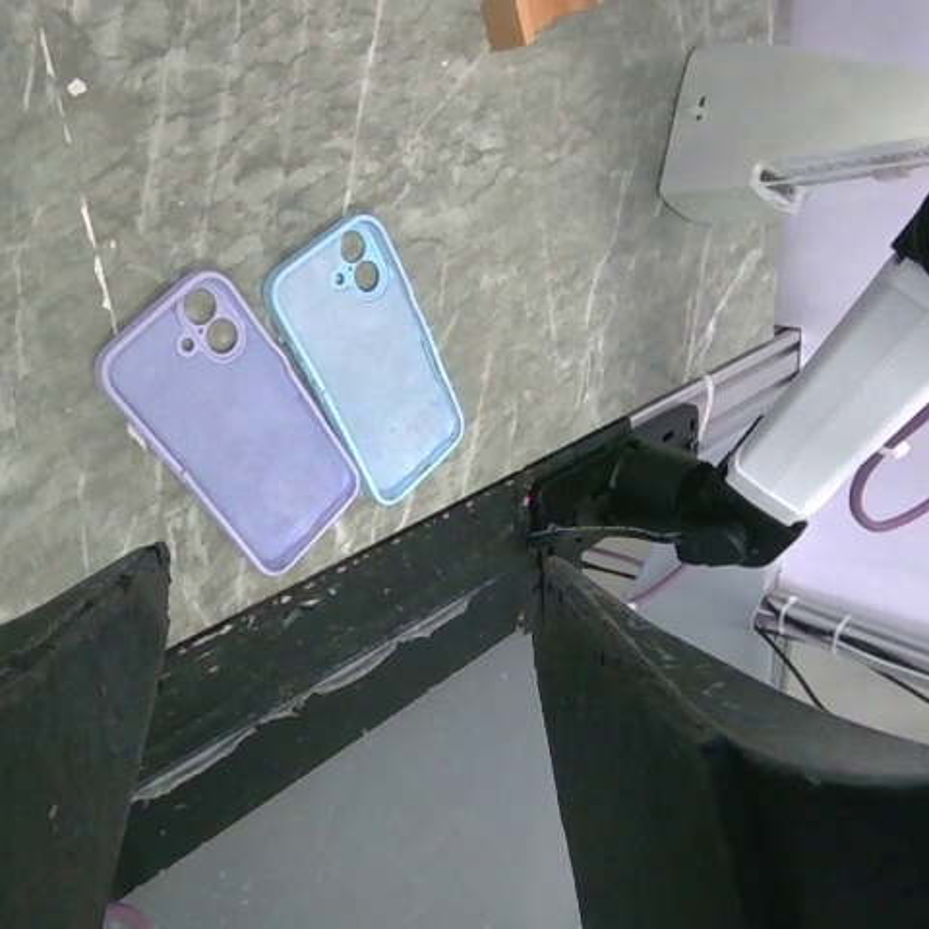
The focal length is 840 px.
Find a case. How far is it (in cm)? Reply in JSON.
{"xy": [219, 407], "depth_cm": 40.0}
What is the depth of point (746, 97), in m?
0.554
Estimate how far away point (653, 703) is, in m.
0.083
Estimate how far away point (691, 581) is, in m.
0.756
